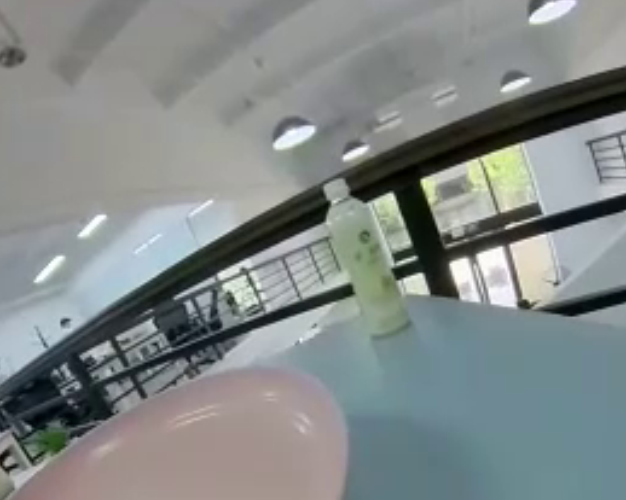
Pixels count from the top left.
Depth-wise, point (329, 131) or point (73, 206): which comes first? point (73, 206)
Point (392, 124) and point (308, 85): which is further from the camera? point (392, 124)
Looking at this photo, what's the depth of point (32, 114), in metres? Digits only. 3.08
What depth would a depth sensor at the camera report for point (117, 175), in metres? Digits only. 3.80
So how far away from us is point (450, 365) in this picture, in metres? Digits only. 0.32
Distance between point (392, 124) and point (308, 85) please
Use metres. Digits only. 1.73
